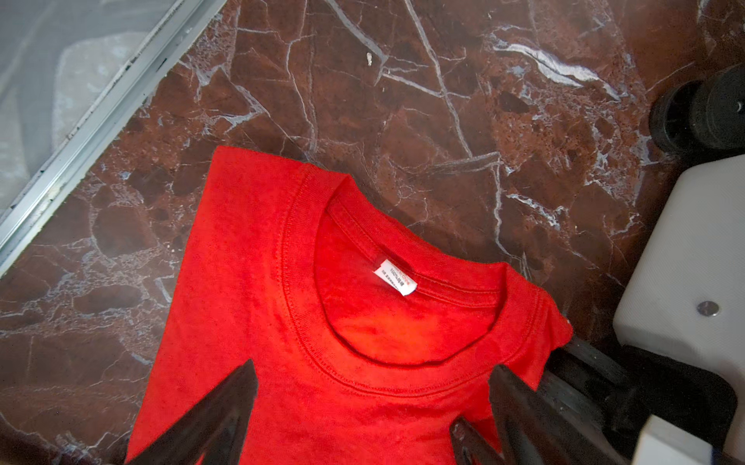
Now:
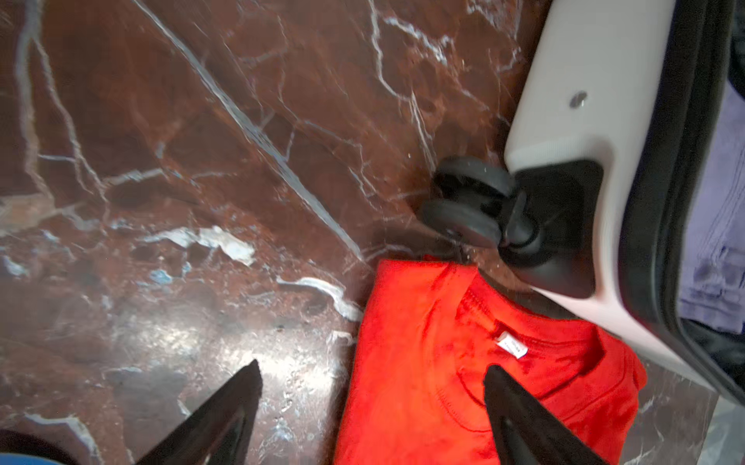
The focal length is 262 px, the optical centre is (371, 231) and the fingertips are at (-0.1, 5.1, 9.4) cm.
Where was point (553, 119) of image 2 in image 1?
[674, 308]
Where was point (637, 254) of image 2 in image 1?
out of view
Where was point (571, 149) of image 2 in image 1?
[698, 357]
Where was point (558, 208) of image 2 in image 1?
[675, 409]
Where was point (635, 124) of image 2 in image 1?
out of view
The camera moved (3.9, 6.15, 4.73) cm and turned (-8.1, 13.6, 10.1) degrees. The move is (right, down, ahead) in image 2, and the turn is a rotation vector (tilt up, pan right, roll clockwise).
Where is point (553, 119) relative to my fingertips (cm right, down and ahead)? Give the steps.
In image 1: (674, 308)
Lens distortion: small, but non-square pixels can throw off triangulation
Estimated depth ≈ 17.7 cm
Right of the camera ≈ 12.3 cm
Down from the camera ≈ -7.1 cm
Offset = (right, down, depth) − fingertips = (12.3, -7.1, 17.7) − (-0.1, 5.1, 9.4) = (12.4, -12.2, 8.3) cm
Would closing now pinch that exact spot? no
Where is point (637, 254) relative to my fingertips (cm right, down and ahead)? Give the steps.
In image 1: out of view, so can't triangulate
Estimated depth ≈ 11.8 cm
Right of the camera = (x − centre x) × depth / focal length = (637 − 371) × 11.8 / 262 = 12.0 cm
Down from the camera = (y − centre y) × depth / focal length = (254 − 231) × 11.8 / 262 = 1.0 cm
Offset = (right, down, depth) − fingertips = (12.0, 1.0, 11.8) − (-0.1, 5.1, 9.4) = (12.1, -4.1, 2.4) cm
Would closing now pinch that exact spot? no
